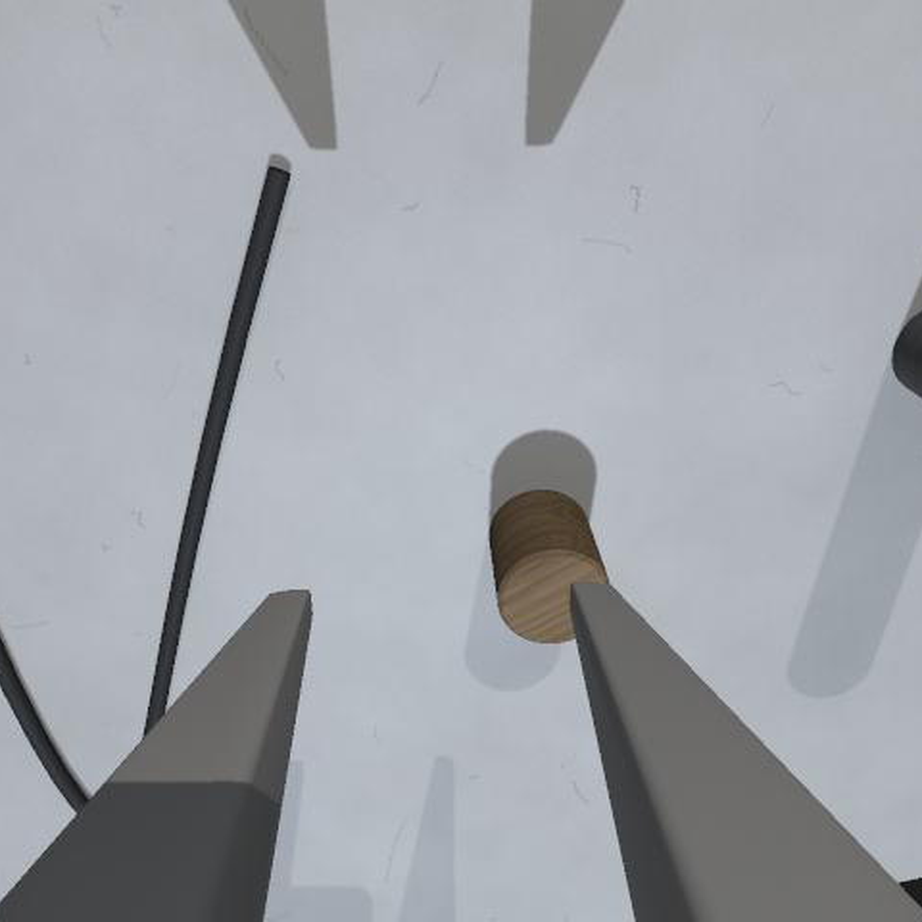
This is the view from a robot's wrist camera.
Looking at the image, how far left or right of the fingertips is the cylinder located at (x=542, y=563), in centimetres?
It comes to 2.4 cm to the right.
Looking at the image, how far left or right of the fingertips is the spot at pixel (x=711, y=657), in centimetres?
It comes to 8.0 cm to the right.
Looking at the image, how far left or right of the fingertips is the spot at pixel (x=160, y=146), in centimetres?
It comes to 5.8 cm to the left.
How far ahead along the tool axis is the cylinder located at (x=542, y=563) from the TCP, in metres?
About 0.060 m, forward only.
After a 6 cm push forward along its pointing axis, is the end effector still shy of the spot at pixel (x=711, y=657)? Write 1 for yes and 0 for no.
1
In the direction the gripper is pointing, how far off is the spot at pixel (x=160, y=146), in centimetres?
9.0 cm.
